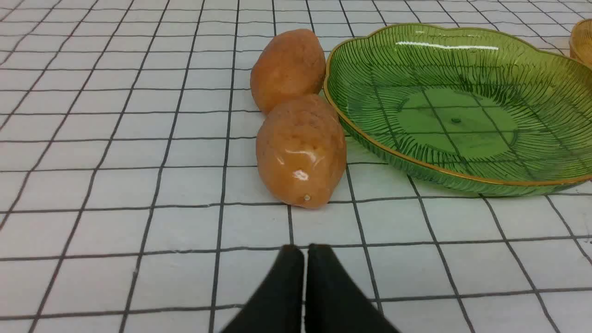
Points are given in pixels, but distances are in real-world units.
dist the spot at (448, 158) to the spot at (446, 69)? Reply in plain English.
distance from the spot at (448, 158) to the spot at (446, 69) is roughly 14.1 cm
dist the spot at (170, 69) to the spot at (560, 138)? Reply in plain English.
distance from the spot at (170, 69) to the spot at (560, 138) is roughly 37.2 cm
dist the spot at (487, 143) to the spot at (56, 124)? Reply in plain English.
distance from the spot at (487, 143) to the spot at (56, 124) is roughly 36.5 cm
Guess how far the spot at (56, 124) is from the lens. Reply in plain English.
The z-distance from the camera to the spot at (56, 124) is 35.3 cm.
